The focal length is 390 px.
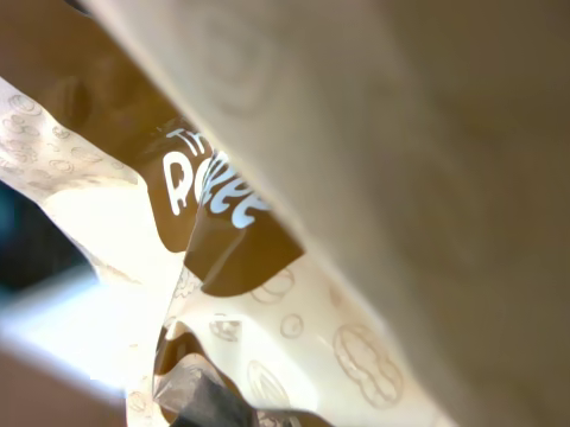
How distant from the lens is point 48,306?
0.885 meters

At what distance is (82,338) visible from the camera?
94.4 centimetres

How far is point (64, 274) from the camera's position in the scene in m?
0.841

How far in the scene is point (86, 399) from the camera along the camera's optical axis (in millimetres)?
1046

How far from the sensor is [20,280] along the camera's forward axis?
89.4 centimetres

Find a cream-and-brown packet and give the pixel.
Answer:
[235, 225]

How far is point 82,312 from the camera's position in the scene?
86.0 cm

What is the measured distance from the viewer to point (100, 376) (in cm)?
109.0

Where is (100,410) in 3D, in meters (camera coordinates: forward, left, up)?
(1.063, 0.490, -0.528)

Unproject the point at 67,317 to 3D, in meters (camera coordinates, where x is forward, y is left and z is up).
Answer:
(0.888, 0.480, -0.230)

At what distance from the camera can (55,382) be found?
100.6cm
